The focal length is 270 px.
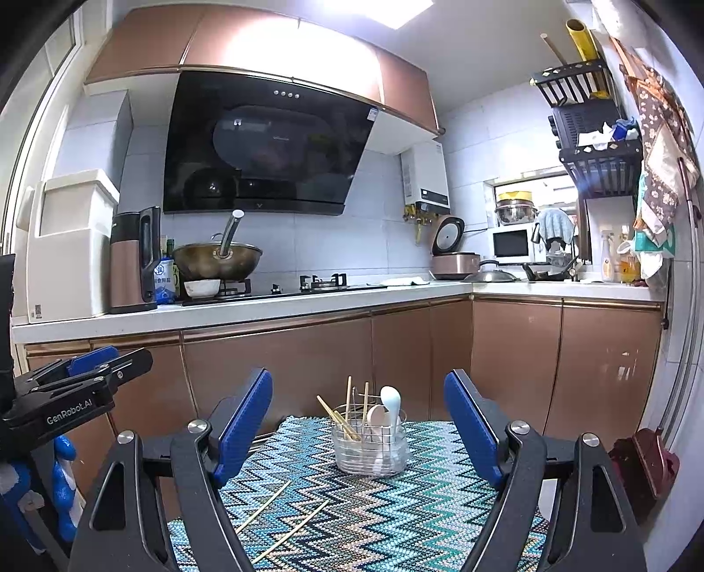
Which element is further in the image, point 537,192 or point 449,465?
point 537,192

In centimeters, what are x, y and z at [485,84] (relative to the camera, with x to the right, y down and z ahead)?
(88.1, -149.6, 128.6)

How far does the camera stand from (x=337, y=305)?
774 mm

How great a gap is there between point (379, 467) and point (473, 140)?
2.030 metres

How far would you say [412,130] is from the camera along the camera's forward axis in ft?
4.112

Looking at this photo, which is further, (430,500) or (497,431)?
(430,500)

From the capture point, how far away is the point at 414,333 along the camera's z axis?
0.976 metres

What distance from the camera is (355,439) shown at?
1.525 feet

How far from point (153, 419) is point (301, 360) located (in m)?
0.449

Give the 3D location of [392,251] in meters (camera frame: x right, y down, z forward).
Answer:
(0.210, -0.298, 1.640)

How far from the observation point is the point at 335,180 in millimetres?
1208

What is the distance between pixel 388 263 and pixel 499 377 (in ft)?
2.999

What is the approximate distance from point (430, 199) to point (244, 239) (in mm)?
1156

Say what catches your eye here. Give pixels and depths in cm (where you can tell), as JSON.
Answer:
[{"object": "clear utensil holder", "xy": [371, 446]}, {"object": "zigzag-patterned mat", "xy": [374, 518], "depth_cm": 33.8}, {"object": "rice cooker", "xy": [453, 260], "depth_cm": 157.6}]

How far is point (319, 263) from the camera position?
136.9 cm

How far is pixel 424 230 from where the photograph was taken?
1762mm

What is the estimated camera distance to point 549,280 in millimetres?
1156

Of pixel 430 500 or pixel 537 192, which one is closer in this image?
pixel 430 500
